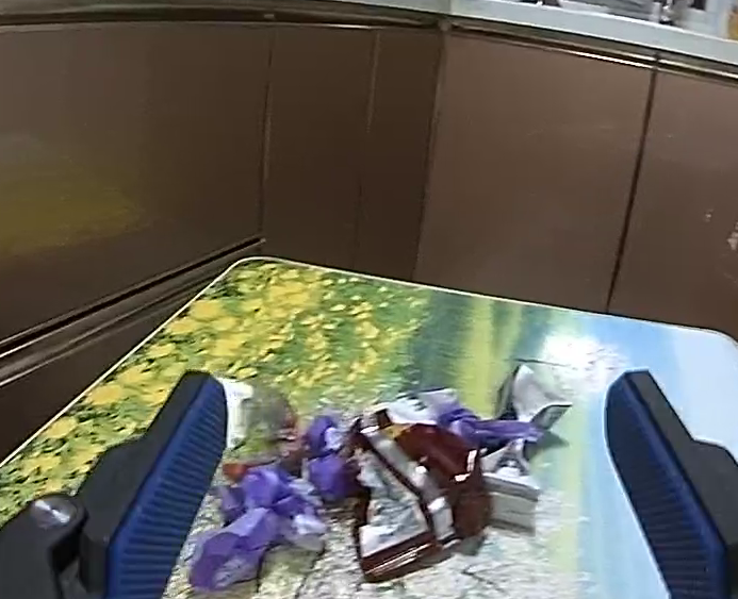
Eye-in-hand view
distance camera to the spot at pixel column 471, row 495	39 cm
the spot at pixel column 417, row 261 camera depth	152 cm
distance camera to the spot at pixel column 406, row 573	37 cm
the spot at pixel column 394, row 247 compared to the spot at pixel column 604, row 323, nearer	The spot at pixel column 604, row 323
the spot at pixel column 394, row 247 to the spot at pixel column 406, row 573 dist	105 cm
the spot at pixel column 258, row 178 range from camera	89 cm
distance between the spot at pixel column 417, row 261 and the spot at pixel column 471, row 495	115 cm
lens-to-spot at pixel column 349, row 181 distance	113 cm
